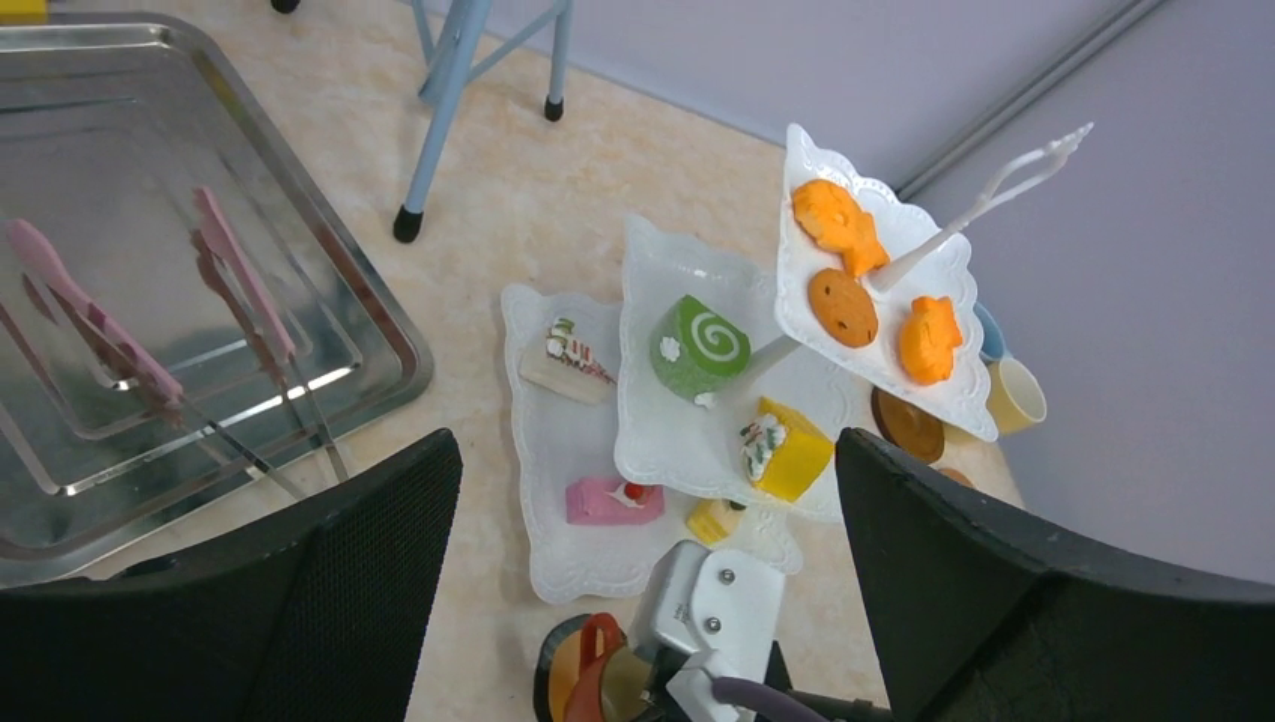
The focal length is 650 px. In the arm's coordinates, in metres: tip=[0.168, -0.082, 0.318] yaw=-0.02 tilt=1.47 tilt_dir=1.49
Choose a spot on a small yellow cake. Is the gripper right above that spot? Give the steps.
Small yellow cake: at (785, 450)
Spot straight below the gripper: (369, 647)
Error right in the image ~ 0.178 m
Error up in the image ~ 0.101 m
Image right, in the arm's axes = (cos(yaw), sin(yaw)) = (cos(-0.02), sin(-0.02)) = (1.000, -0.020)
Image up, in the arm's axes = (-sin(yaw), cos(yaw)) = (0.020, 1.000)
Move = error right * image right + error up * image up = 0.178 * (1.000, -0.020) + 0.101 * (0.020, 1.000) = (0.180, 0.097) m
Target = tip + move = (0.168, -0.082) + (0.180, 0.097) = (0.348, 0.015) m
Length of the move = sqrt(0.180**2 + 0.097**2) = 0.204 m
Lined up (within 0.02 m)? 0.204 >= 0.02, so no
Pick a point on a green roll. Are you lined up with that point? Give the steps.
Green roll: at (701, 349)
Spot straight below the gripper: (369, 647)
Error right in the image ~ 0.124 m
Error up in the image ~ 0.156 m
Image right, in the arm's axes = (cos(yaw), sin(yaw)) = (cos(-0.02), sin(-0.02)) = (1.000, -0.020)
Image up, in the arm's axes = (-sin(yaw), cos(yaw)) = (0.020, 1.000)
Move = error right * image right + error up * image up = 0.124 * (1.000, -0.020) + 0.156 * (0.020, 1.000) = (0.127, 0.154) m
Target = tip + move = (0.168, -0.082) + (0.127, 0.154) = (0.295, 0.072) m
Length of the move = sqrt(0.127**2 + 0.154**2) = 0.200 m
Lined up (within 0.02 m)? 0.200 >= 0.02, so no
